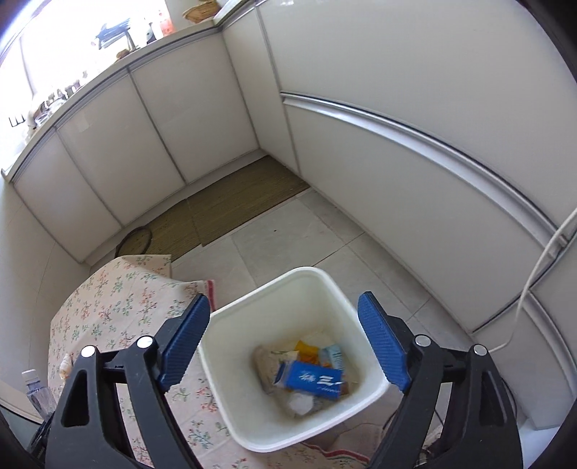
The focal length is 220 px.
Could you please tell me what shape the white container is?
Rectangular with rounded corners

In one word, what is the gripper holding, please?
Nothing

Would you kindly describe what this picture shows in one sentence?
The picture shows a kitchen with pale cabinets and a tiled floor, seen from above, with black and blue gripper fingers in front of an open white container holding a few small items beside a floral cloth.

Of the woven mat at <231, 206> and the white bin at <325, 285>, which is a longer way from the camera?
The woven mat is further away.

